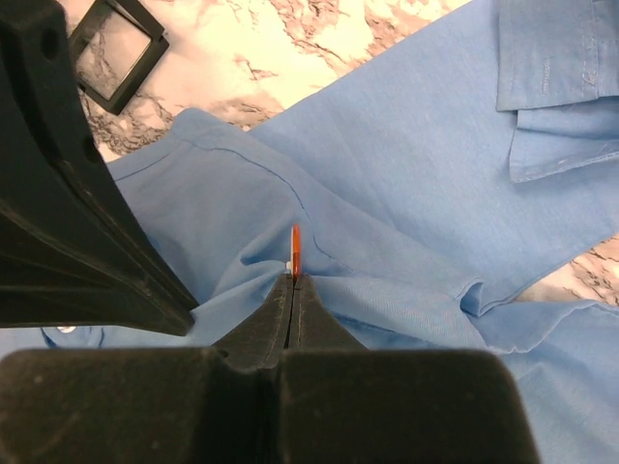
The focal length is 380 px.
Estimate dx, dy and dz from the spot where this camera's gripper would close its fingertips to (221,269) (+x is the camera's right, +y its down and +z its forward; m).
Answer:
(-0.039, -0.002, 0.043)

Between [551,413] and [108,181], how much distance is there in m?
0.25

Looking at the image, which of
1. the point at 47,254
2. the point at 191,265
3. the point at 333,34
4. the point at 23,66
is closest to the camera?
the point at 23,66

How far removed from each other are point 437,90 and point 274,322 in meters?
0.21

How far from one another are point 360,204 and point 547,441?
0.564ft

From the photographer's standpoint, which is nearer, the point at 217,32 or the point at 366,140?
the point at 366,140

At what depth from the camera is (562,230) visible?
0.22 metres

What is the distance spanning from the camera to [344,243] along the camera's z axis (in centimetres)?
20.9

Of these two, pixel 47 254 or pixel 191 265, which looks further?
pixel 191 265

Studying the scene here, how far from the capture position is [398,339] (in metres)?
0.19

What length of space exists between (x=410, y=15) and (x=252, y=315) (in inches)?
9.38

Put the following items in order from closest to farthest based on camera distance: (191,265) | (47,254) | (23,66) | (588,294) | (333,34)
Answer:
(23,66) → (47,254) → (191,265) → (588,294) → (333,34)

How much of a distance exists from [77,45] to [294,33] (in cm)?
17.5

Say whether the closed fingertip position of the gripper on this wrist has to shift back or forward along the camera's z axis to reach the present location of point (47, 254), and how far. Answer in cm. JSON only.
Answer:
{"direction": "back", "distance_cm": 2.6}

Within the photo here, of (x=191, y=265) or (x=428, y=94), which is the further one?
(x=428, y=94)

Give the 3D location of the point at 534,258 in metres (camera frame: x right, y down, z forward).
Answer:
(0.132, 0.015, 0.224)

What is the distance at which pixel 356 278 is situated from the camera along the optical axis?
18.8 cm

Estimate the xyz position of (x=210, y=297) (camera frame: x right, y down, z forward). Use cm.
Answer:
(-5.0, 3.1, 18.7)

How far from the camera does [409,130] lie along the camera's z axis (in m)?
0.24

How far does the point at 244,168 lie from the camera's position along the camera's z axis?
21.8cm

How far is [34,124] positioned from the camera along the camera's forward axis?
9.9 centimetres

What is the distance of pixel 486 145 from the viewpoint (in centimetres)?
23.4

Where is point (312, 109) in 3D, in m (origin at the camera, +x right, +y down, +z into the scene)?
(0.001, -0.084, 0.256)

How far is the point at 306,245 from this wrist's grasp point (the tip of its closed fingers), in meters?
0.05

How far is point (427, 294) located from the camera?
17.6 cm

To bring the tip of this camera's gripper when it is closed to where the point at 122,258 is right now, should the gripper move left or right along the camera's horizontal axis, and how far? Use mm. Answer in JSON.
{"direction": "left", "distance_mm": 58}

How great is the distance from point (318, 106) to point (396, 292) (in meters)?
0.14
